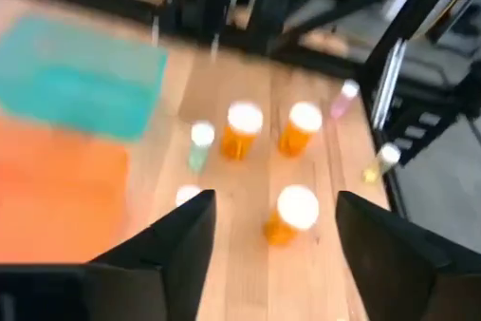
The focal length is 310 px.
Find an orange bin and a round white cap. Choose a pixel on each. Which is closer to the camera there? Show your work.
Orange bin: at (33, 178), depth ≈ 33.4 cm
Round white cap: at (244, 117), depth ≈ 39.0 cm
Depths: 33.4 < 39.0
Closer: orange bin
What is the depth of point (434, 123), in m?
0.70
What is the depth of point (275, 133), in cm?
48.1
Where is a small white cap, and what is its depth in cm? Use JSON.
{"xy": [202, 129], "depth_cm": 36.3}
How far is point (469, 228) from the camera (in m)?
1.60
